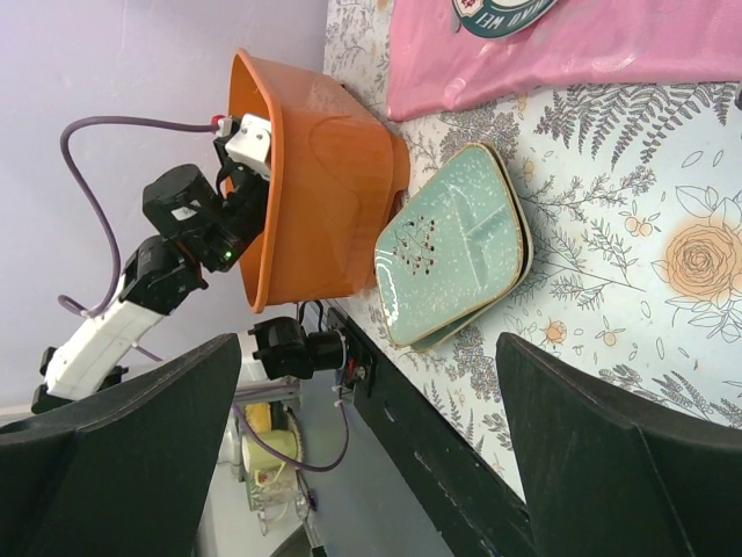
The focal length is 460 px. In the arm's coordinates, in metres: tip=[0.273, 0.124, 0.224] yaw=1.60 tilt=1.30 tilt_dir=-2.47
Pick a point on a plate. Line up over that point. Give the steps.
Plate: at (449, 252)
Going straight down, the gripper lands at: (735, 321)
Error right in the image ≈ -0.228 m
Error up in the image ≈ 0.052 m
Image right, in the arm's axes = (cos(yaw), sin(yaw)) = (cos(1.60), sin(1.60)) = (-0.029, 1.000)
Image up, in the arm's axes = (-sin(yaw), cos(yaw)) = (-1.000, -0.029)
Move = error right × image right + error up × image up = -0.228 × (-0.029, 1.000) + 0.052 × (-1.000, -0.029) = (-0.045, -0.230) m
Target = tip + move = (0.273, 0.124) + (-0.045, -0.230) = (0.228, -0.106) m
Length of the move = √((-0.045)² + (-0.230)²) = 0.234 m
Lined up already (within 0.02 m)? 0.234 ≥ 0.02, so no
